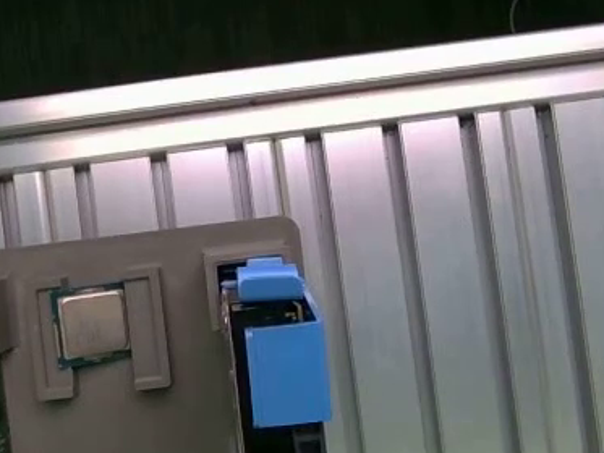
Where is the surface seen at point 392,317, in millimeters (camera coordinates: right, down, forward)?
(45, 46, 332)

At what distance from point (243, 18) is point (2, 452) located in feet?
3.124

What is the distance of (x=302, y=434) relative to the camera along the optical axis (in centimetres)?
17.3

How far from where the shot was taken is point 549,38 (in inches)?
13.46

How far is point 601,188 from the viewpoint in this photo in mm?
345

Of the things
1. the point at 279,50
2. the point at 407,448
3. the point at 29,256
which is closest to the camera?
the point at 29,256

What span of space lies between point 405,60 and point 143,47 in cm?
86.1

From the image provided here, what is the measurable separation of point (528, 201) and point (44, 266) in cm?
24.7

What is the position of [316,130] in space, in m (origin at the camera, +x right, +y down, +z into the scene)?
(0.007, -0.049, 0.330)

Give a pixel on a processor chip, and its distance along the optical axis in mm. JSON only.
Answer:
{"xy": [93, 324], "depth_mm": 299}

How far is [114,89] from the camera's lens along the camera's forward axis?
31.8 cm

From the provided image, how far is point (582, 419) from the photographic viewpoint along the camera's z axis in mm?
342

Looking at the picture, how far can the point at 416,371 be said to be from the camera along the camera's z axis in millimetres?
334

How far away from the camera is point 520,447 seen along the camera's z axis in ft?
1.110

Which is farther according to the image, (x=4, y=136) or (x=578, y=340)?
(x=578, y=340)

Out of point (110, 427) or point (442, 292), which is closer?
point (110, 427)

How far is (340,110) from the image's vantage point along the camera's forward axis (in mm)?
331

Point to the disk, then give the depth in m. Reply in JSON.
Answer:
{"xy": [284, 369], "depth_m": 0.161}

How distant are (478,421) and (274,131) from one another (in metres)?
0.180
